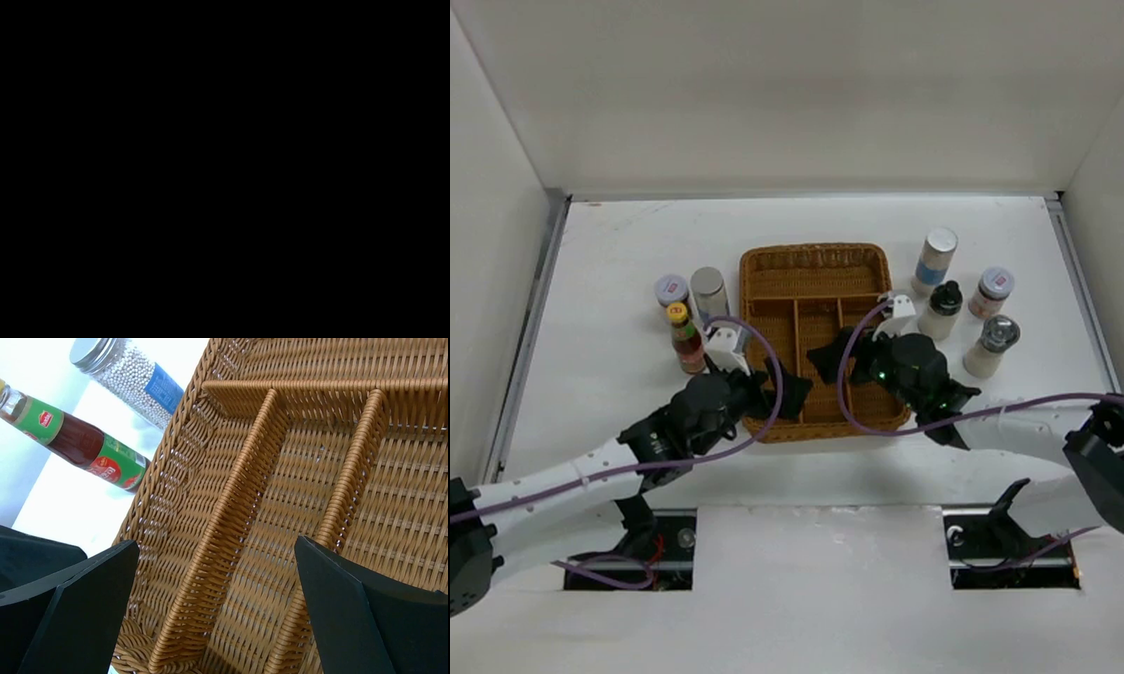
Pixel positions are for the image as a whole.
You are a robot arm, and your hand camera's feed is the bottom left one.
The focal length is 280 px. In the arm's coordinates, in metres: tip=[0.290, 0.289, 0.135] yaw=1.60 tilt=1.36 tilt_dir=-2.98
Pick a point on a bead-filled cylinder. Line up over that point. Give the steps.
Bead-filled cylinder: pixel (126, 373)
Spot straight below the gripper: (285, 577)
Offset right in the picture ≈ -0.101 m
Offset up in the picture ≈ 0.192 m
Picture right, in the arm's axes = (cos(yaw), sin(yaw)) = (cos(1.60), sin(1.60)) = (-0.029, 1.000)
Picture up, in the arm's axes = (-sin(yaw), cos(yaw)) = (-1.000, -0.029)
Move = offset right × picture right + offset up × picture up = -0.101 × (-0.029, 1.000) + 0.192 × (-1.000, -0.029) = (-0.189, -0.107) m
Goal = tip + move = (0.290, 0.289) + (-0.189, -0.107) = (0.101, 0.182) m
Length of the move = √((-0.189)² + (-0.107)²) = 0.217 m
Lined up to begin with (within 0.02 m)? 0.217 ≥ 0.02, so no
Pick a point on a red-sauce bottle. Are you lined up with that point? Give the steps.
Red-sauce bottle: pixel (77, 443)
Spot straight below the gripper: (285, 577)
Offset right in the picture ≈ -0.179 m
Offset up in the picture ≈ 0.145 m
Picture right, in the arm's axes = (cos(yaw), sin(yaw)) = (cos(1.60), sin(1.60)) = (-0.029, 1.000)
Picture up, in the arm's axes = (-sin(yaw), cos(yaw)) = (-1.000, -0.029)
Move = offset right × picture right + offset up × picture up = -0.179 × (-0.029, 1.000) + 0.145 × (-1.000, -0.029) = (-0.140, -0.183) m
Goal = tip + move = (0.290, 0.289) + (-0.140, -0.183) = (0.150, 0.106) m
Length of the move = √((-0.140)² + (-0.183)²) = 0.230 m
Lined up (within 0.02 m)? 0.230 ≥ 0.02, so no
